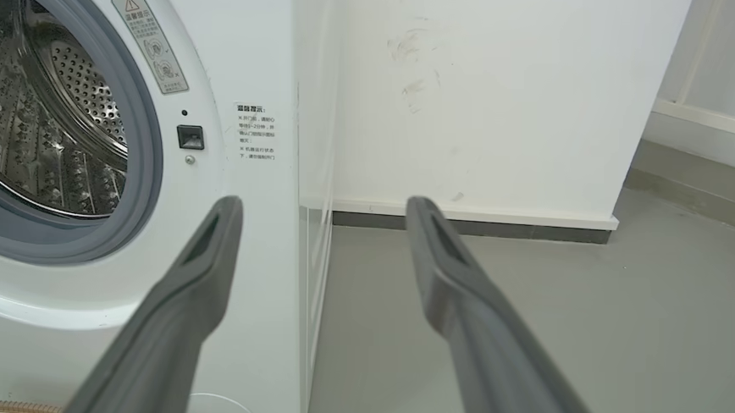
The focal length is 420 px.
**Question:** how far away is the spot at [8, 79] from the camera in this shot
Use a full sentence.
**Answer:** The camera sees the spot at [8, 79] at a depth of 606 mm.

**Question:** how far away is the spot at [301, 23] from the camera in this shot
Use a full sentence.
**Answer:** The camera sees the spot at [301, 23] at a depth of 309 mm.

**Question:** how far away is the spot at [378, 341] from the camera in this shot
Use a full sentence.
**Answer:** The camera sees the spot at [378, 341] at a depth of 806 mm.

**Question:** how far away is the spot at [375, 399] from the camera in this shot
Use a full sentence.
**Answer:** The camera sees the spot at [375, 399] at a depth of 705 mm.

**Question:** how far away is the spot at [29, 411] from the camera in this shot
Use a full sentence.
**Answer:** The camera sees the spot at [29, 411] at a depth of 466 mm.

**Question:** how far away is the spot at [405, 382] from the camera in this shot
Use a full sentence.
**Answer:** The camera sees the spot at [405, 382] at a depth of 736 mm.

